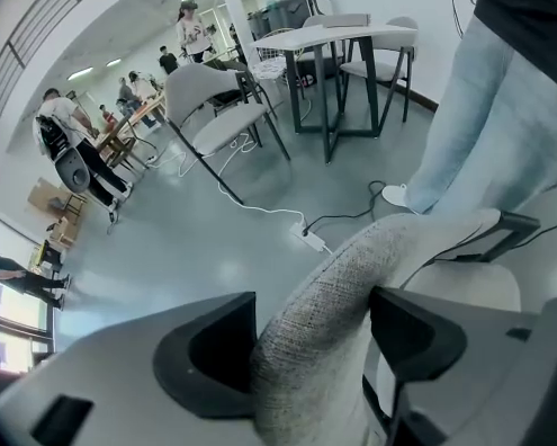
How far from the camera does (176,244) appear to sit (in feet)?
3.91

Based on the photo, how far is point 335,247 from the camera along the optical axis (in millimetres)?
819

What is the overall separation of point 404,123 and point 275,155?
1.10 m

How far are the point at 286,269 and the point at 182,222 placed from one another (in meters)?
0.90

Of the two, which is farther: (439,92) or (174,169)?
(174,169)

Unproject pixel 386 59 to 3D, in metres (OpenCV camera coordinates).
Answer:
(0.979, -1.600, 0.976)

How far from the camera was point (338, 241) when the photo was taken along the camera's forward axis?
0.83 m

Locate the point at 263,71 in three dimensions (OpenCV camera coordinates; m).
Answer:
(-0.173, -1.202, 1.069)

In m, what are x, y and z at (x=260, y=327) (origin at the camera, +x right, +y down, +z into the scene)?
(-0.103, 0.514, 0.792)

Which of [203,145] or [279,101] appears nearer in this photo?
[203,145]

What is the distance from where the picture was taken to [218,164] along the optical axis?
140.1cm

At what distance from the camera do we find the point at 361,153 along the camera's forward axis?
990mm

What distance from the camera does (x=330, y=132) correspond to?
1.13 metres

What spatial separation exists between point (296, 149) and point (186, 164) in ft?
3.78

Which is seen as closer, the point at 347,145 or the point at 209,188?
the point at 347,145

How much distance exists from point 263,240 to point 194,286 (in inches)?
20.88

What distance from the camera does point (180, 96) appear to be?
2.564 feet

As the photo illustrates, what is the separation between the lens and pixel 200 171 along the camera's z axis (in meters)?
1.45

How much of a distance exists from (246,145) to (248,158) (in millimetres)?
167

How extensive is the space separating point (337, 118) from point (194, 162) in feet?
4.55

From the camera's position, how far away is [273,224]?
38.89 inches
